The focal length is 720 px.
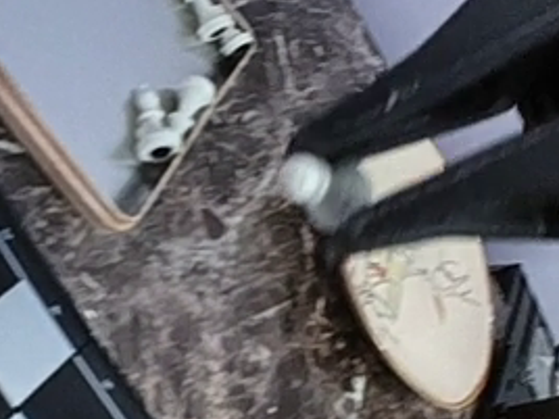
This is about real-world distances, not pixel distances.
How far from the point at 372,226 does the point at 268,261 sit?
23.1 centimetres

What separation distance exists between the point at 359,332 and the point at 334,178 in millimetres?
288

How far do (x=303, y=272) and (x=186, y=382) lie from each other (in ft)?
0.372

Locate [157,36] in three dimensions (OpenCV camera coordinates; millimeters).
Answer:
(-62, -89, 356)

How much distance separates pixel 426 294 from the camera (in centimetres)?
48.0

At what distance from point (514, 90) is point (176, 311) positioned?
0.633 ft

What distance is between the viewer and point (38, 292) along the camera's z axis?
237 millimetres

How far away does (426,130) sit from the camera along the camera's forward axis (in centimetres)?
15.6

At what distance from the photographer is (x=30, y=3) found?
291 millimetres

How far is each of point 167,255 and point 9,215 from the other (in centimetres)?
9.2

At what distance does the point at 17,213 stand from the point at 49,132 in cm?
3.8

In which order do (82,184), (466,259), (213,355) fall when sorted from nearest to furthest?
(82,184)
(213,355)
(466,259)

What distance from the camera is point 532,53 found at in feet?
0.472

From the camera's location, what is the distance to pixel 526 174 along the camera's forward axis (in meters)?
0.134

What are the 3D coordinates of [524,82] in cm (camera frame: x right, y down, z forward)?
(5.7, -2.9, 15.9)

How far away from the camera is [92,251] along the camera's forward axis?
283mm

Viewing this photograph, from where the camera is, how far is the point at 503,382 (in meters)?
0.556

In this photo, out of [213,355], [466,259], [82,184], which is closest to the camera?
[82,184]

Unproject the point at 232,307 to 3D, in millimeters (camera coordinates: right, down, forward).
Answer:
(-22, 47, 339)

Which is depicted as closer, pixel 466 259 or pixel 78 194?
pixel 78 194

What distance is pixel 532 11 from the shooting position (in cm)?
13.6

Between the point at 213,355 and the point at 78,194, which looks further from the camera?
the point at 213,355
